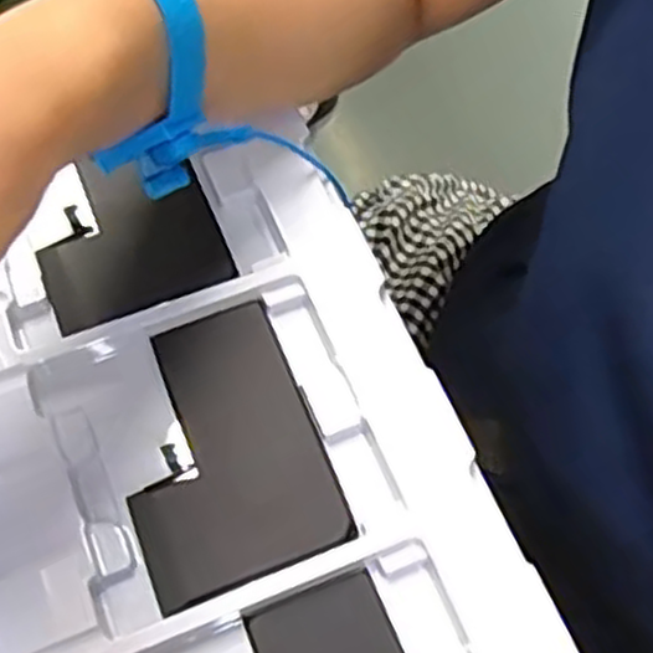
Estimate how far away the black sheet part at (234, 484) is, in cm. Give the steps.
Endpoints: (160, 334), (259, 581)
Physical size ≈ 8.8 cm
Size in pixels = √((259 − 160)² + (581 − 334)²) = 266 px
Focal length ≈ 920 px
Distance = focal length × physical size ÷ size in pixels = 920 × 8.8 ÷ 266 = 30.4 cm
